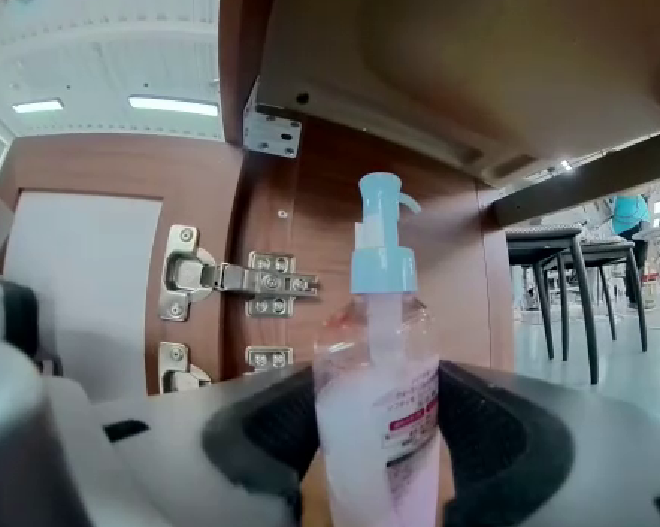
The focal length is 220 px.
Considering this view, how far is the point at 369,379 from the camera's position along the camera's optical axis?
70 mm

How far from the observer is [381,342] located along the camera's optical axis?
0.072 meters

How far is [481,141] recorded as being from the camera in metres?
0.212

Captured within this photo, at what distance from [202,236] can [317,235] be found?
3.60 inches

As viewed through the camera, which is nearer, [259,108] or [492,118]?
[492,118]

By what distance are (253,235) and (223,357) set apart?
94mm

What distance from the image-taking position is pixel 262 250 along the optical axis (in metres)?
0.185

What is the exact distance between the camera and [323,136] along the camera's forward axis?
216mm

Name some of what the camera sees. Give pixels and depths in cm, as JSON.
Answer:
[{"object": "bottle", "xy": [378, 429], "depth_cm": 6.8}]

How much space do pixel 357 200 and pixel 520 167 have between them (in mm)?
252

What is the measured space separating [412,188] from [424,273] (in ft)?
0.331

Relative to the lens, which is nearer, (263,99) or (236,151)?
(236,151)

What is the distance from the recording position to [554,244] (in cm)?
37.2

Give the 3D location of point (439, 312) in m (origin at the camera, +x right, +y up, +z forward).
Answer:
(0.119, -0.056, 0.226)

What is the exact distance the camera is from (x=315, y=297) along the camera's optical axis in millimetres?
191

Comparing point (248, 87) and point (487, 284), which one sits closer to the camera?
point (248, 87)

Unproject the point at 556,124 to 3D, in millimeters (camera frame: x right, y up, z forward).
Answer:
(132, 86, 79)

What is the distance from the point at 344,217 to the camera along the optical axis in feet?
0.690
